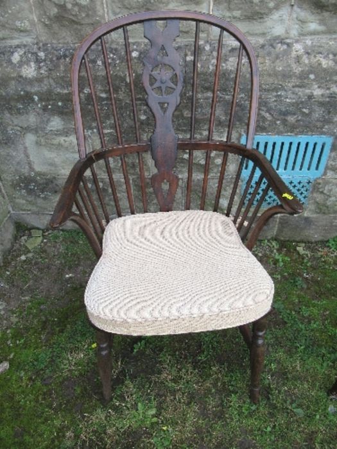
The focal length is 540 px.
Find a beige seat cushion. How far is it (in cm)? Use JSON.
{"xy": [176, 276], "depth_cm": 123.6}
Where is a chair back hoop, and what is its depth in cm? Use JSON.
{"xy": [162, 86], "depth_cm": 138.7}
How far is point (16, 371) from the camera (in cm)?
151.4
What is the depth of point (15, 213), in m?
1.93
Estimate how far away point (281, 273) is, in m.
1.79
